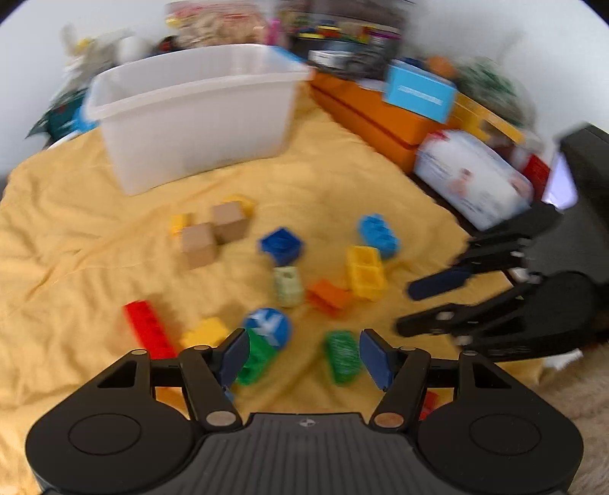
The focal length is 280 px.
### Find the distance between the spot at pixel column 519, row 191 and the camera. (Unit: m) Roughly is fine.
0.28 metres from the camera.

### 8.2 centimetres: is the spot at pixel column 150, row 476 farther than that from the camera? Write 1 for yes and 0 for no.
0

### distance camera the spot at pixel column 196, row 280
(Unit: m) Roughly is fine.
The camera is 0.25 metres from the spot at pixel column 196, row 280.

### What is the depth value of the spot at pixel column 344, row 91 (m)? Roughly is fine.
Estimated at 0.44 metres.

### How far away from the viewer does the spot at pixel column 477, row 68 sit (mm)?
Its depth is about 339 millimetres.

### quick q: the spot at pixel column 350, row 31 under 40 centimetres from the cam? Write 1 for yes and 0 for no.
0

